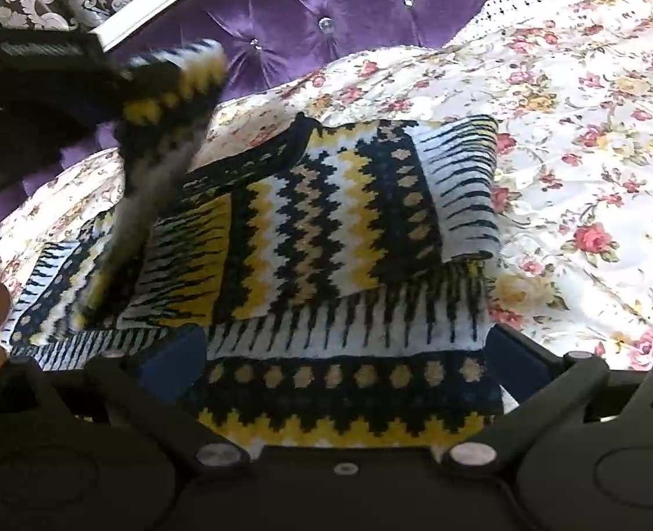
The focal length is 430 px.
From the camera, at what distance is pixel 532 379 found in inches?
3.68

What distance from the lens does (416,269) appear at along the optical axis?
212 millimetres

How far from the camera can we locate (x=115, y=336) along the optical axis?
0.886ft

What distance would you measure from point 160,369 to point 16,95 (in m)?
0.084

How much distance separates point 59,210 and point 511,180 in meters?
0.506

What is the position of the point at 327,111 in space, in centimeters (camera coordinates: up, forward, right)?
(13.9, 37.5, 0.0)

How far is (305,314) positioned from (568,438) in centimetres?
17.7

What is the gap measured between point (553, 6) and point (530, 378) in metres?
0.434

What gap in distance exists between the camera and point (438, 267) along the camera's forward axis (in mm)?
210

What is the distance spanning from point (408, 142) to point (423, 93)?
0.090 m

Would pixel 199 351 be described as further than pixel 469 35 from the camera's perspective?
No

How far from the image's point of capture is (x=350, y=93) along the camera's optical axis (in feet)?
1.250

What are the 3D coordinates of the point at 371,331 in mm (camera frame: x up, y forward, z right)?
(-32, 206, 21)

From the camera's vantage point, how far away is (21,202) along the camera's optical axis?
59.2 cm

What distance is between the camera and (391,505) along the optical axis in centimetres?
5.0

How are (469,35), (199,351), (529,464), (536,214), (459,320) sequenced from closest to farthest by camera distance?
(529,464), (199,351), (459,320), (536,214), (469,35)

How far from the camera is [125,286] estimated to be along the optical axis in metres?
0.301

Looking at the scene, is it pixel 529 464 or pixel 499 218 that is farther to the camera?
pixel 499 218

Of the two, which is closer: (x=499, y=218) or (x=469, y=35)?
(x=499, y=218)

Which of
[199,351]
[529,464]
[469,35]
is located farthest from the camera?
[469,35]

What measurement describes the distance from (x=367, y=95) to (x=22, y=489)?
38.6cm

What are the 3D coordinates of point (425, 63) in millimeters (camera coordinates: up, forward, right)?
(190, 371, 93)

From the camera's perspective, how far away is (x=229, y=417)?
0.663 ft
